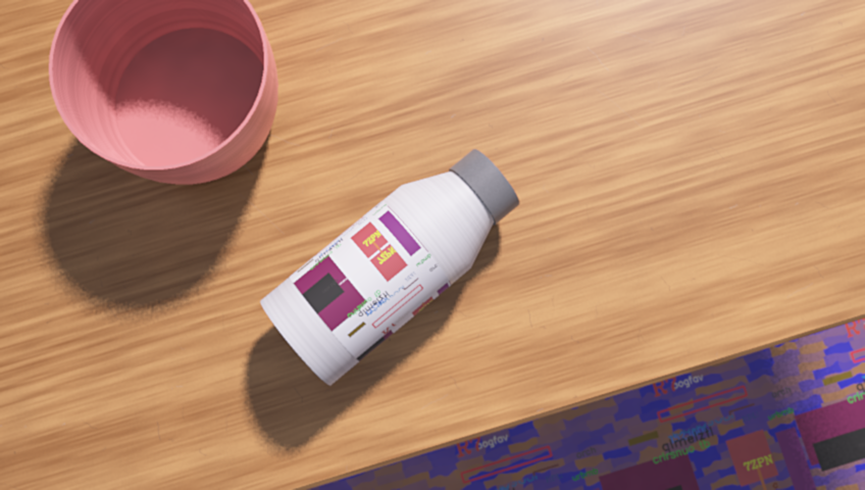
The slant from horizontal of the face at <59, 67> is 90 deg.
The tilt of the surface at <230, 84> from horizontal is 0 deg.
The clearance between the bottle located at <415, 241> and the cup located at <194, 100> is 5 cm.
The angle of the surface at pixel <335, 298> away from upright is 88 deg.
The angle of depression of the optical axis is 82 deg.
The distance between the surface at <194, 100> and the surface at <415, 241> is 12 cm.
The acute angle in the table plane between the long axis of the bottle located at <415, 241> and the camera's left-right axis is 40 deg.
